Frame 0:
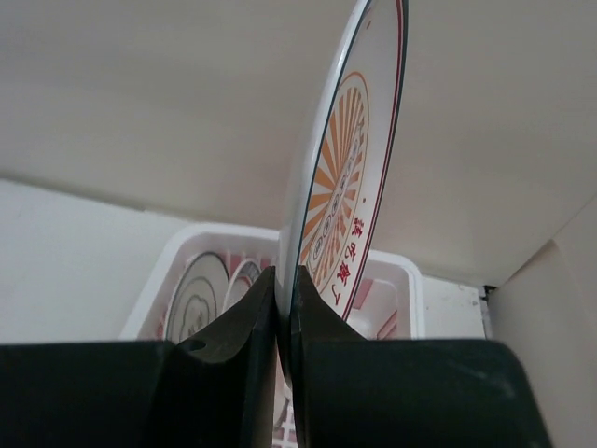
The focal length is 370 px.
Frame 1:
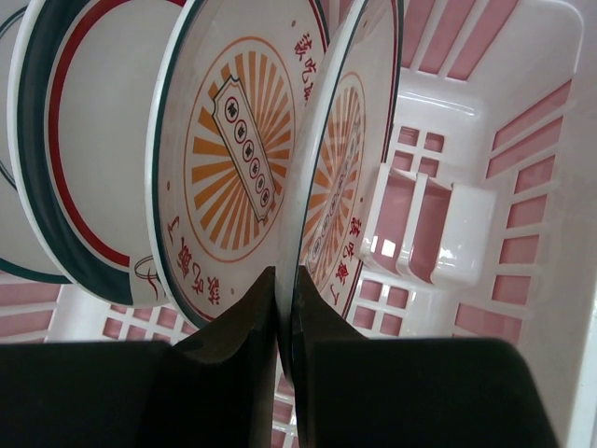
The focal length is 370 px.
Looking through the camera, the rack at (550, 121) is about 18.5 centimetres away.
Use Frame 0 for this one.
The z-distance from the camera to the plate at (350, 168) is 19.1 centimetres.
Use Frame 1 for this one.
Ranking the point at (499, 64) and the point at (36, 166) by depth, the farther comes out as the point at (499, 64).
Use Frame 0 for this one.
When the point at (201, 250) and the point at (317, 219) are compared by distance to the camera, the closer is the point at (317, 219).
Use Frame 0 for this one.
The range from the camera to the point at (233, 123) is 49.4 centimetres.
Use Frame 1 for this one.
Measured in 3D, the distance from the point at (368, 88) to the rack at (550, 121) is 9.6 centimetres.
